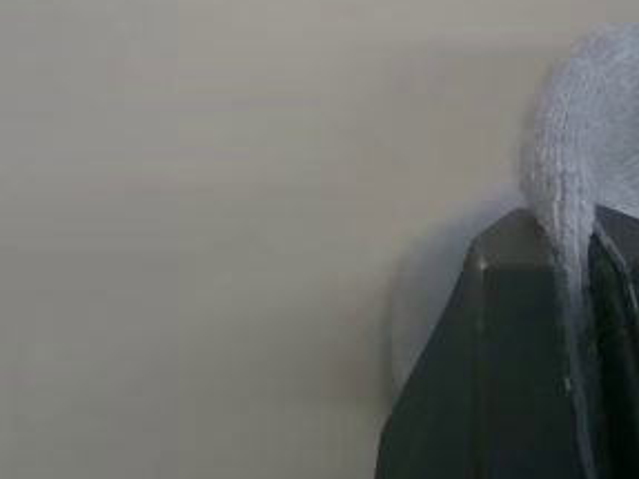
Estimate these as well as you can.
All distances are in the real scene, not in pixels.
[INFO] distance between the point at <332, 286> and the point at <564, 235>: 2 inches
[INFO] distance camera to the point at <555, 130>: 4 inches
[INFO] the point at <564, 235> depth: 3 inches
